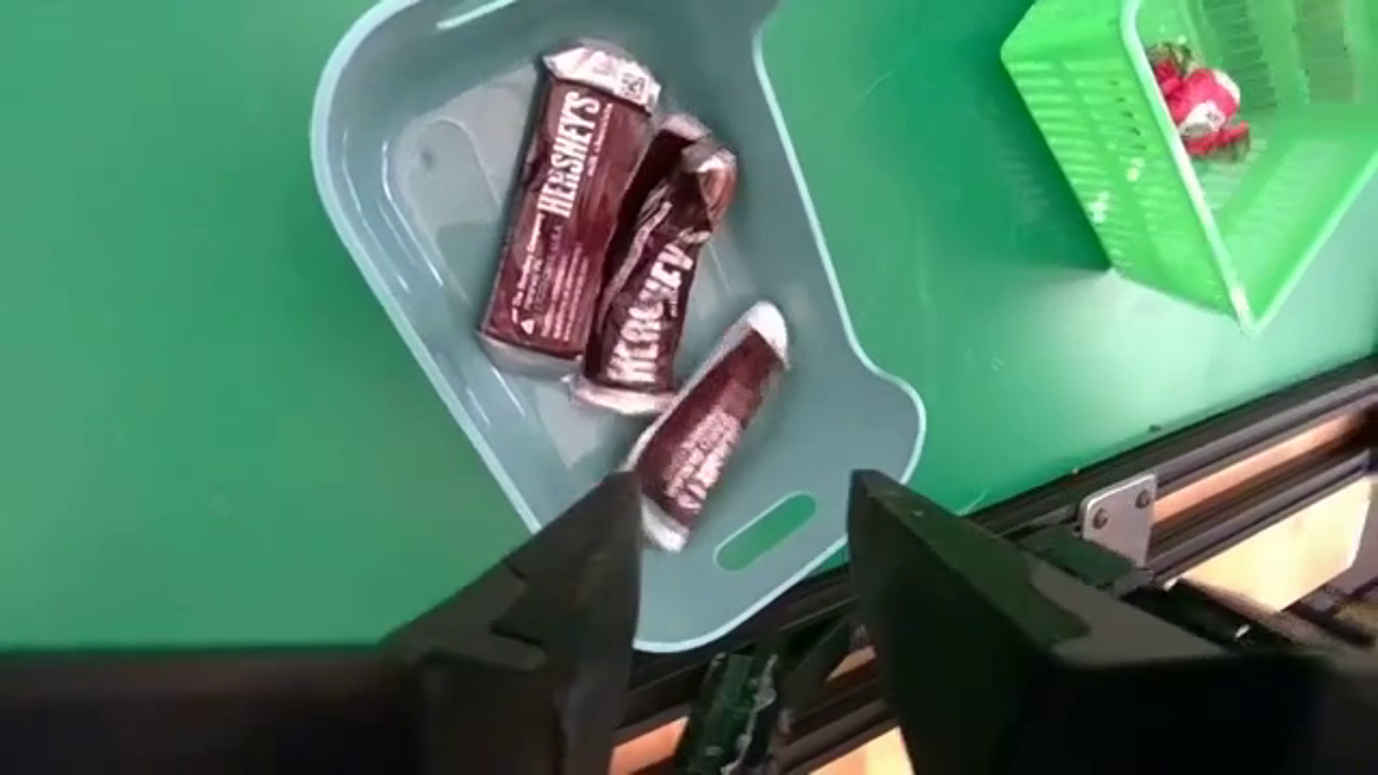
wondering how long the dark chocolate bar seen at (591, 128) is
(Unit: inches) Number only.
3.5
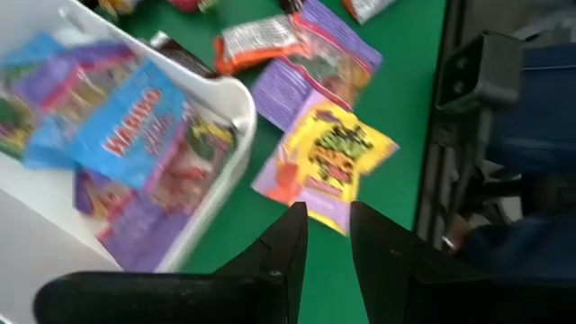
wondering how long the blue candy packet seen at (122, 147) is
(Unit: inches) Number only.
2.7
